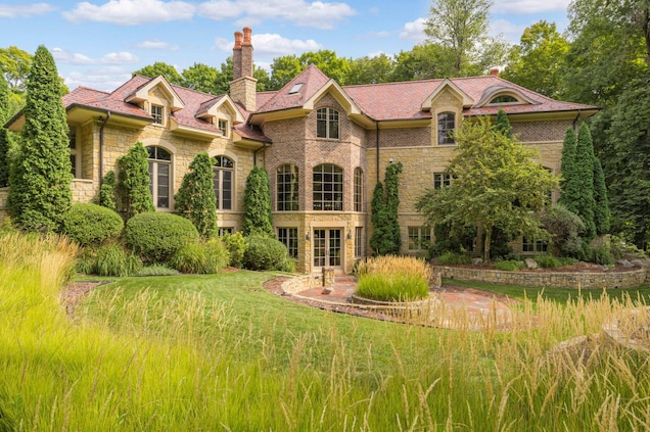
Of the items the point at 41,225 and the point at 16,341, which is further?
the point at 41,225

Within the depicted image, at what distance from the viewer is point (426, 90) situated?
22792mm

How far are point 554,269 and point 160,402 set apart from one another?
1738cm

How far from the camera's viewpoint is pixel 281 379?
2.67 meters

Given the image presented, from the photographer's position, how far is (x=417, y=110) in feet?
69.1

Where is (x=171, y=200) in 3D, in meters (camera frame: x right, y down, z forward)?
(-6.36, -0.63, 16.23)

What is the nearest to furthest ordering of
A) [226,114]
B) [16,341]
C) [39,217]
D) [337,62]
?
[16,341] → [39,217] → [226,114] → [337,62]

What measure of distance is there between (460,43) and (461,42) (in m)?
0.13

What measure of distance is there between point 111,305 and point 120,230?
10.1m

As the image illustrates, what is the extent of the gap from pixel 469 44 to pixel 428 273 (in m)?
26.6

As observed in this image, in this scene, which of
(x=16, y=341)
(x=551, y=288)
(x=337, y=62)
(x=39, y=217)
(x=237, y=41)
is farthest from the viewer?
(x=337, y=62)

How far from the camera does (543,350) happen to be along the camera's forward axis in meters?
2.97

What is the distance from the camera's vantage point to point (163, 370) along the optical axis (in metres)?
2.59

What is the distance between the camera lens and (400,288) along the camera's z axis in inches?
369

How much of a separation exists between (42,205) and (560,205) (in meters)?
20.4

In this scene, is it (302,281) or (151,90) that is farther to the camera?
(151,90)

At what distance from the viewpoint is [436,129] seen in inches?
817

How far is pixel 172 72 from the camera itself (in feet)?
126

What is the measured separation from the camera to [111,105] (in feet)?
46.7

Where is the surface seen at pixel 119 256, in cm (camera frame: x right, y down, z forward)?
(-619, 123, 1181)

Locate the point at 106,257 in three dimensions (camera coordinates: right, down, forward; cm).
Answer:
(-644, 124, 1159)

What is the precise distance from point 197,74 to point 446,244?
3119 centimetres

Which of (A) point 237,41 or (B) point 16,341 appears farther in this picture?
(A) point 237,41
